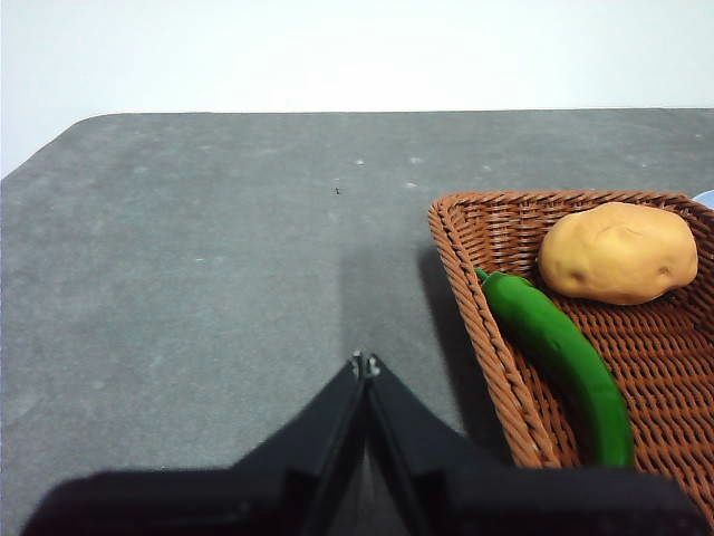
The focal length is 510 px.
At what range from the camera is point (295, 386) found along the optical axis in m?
0.284

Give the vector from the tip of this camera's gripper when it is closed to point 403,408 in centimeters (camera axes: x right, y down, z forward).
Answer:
(0.8, 0.1, -3.3)

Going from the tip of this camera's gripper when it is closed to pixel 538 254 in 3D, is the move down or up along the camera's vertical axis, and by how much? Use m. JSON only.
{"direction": "up", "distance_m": 0.037}

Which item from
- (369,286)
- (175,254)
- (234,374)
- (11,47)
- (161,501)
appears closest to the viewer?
(161,501)

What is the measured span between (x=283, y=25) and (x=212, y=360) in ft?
1.746

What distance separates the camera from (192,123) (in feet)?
2.243

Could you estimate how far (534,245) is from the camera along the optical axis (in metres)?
0.364

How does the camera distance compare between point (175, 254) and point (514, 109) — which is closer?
point (175, 254)

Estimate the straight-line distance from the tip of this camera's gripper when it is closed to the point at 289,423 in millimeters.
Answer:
41

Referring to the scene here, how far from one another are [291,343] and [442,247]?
11.0 cm

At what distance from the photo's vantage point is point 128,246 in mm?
410

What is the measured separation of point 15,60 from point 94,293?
0.502 m

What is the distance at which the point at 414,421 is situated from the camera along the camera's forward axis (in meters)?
0.094

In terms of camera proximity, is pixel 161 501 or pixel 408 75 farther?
pixel 408 75

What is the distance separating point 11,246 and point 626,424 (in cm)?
44.6

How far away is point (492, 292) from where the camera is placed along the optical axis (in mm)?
302

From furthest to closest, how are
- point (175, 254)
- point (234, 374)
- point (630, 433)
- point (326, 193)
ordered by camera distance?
point (326, 193), point (175, 254), point (234, 374), point (630, 433)

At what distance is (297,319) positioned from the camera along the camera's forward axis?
1.098ft

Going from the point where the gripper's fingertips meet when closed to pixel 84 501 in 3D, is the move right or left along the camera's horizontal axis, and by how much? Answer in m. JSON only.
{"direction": "left", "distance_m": 0.029}

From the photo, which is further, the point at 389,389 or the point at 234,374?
the point at 234,374

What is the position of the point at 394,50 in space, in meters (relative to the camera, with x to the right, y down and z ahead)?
(0.040, -0.303, 0.708)

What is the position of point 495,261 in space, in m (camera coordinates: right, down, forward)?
(0.094, -0.005, 0.364)

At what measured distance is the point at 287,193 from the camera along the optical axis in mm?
499

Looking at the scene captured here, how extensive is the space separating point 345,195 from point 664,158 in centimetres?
39.1

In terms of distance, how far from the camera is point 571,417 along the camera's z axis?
0.829 feet

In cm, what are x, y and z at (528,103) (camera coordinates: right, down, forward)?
(24.6, -25.1, 77.0)

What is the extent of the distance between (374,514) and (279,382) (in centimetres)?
9.2
